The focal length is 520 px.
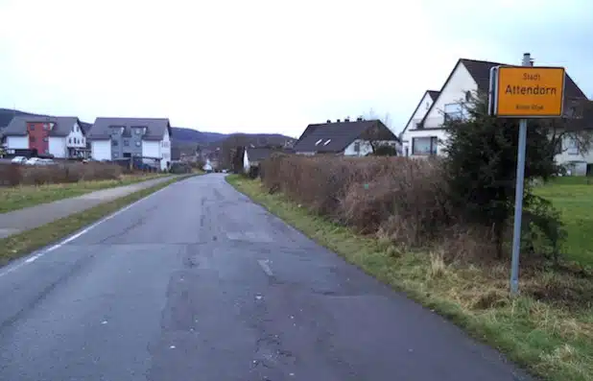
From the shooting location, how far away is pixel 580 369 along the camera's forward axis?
4.51 meters

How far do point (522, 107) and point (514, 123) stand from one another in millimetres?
1726

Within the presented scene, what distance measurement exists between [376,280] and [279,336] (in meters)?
3.26

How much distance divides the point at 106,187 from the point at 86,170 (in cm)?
942

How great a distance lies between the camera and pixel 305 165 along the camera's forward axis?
67.5ft

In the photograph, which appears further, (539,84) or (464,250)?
(464,250)

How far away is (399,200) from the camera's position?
11492mm

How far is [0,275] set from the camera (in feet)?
27.0

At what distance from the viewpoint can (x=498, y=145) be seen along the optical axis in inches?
324

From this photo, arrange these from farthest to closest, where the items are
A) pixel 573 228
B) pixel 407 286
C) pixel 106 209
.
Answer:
1. pixel 106 209
2. pixel 573 228
3. pixel 407 286

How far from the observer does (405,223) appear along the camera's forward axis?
10.9 metres

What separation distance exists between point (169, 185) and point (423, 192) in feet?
120

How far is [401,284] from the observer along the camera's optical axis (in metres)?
7.90

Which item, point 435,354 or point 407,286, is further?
point 407,286

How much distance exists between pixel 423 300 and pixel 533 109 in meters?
2.82

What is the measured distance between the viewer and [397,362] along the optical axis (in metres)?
4.75

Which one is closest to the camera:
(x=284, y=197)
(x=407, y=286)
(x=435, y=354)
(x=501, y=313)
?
(x=435, y=354)

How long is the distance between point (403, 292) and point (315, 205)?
9.99 meters

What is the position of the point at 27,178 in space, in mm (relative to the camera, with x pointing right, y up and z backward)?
(-17717, 758, -34469)

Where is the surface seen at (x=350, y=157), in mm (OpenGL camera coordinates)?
(1810, 1089, -17484)

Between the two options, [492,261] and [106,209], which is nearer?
[492,261]

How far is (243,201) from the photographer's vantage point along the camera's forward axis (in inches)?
1050

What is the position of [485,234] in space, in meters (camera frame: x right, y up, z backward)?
(3.24, -0.76, -8.99)
